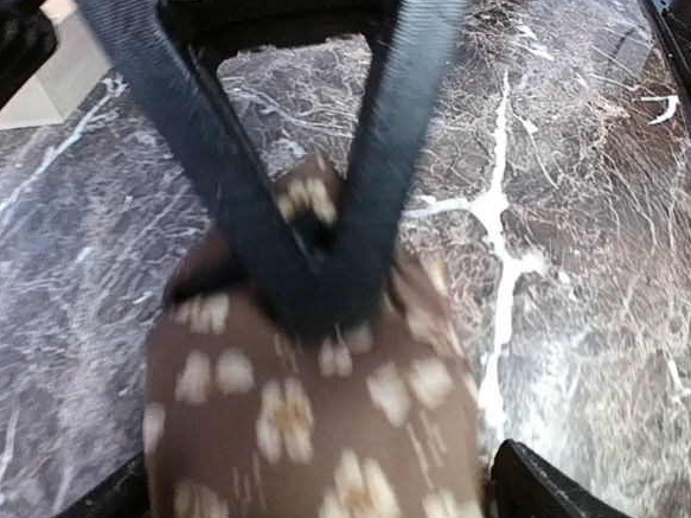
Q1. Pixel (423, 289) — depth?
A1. That's 7.3 cm.

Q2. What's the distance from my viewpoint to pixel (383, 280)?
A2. About 6.9 cm from the camera.

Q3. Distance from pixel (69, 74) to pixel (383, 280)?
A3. Roughly 23.9 cm.

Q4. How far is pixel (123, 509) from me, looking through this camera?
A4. Depth: 6.6 cm.

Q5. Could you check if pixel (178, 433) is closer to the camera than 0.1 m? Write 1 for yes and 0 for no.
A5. 1

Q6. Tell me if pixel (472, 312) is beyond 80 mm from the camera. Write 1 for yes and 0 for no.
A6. 1

